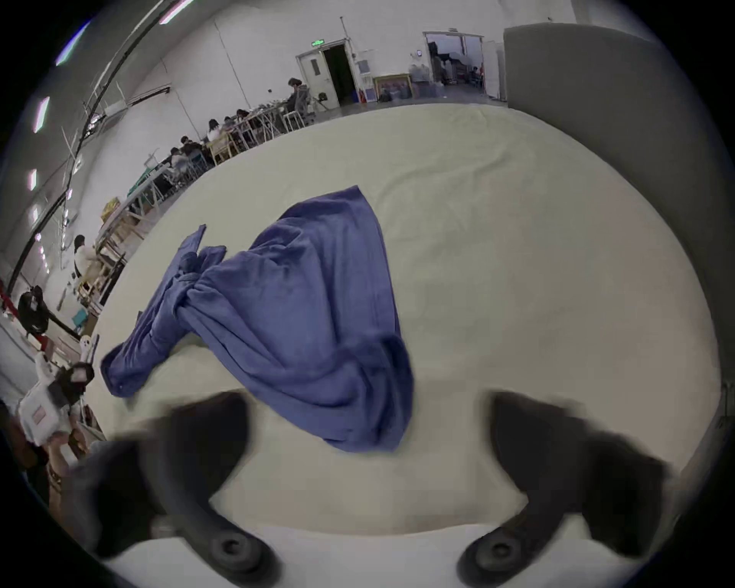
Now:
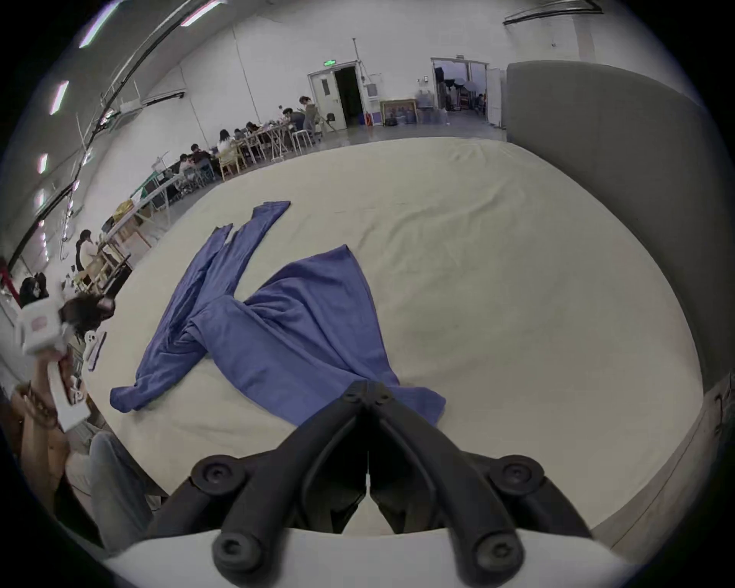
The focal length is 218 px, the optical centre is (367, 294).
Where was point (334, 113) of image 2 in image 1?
[326, 92]
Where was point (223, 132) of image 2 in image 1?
[212, 121]
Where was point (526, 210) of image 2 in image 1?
[538, 169]
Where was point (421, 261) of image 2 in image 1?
[418, 223]
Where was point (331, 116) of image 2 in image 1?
[323, 96]
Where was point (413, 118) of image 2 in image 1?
[408, 93]
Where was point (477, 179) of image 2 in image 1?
[480, 138]
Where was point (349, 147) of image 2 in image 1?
[342, 118]
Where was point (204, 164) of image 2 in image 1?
[196, 154]
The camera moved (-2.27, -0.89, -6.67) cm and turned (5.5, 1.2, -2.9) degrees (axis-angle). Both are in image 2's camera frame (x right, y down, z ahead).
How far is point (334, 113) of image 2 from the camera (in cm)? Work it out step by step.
In image 1: (326, 92)
Lens distortion: too large to triangulate
Estimated depth ≈ 502.6 cm
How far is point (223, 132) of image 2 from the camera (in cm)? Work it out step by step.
In image 1: (212, 121)
Lens distortion: too large to triangulate
Estimated depth ≈ 338.4 cm
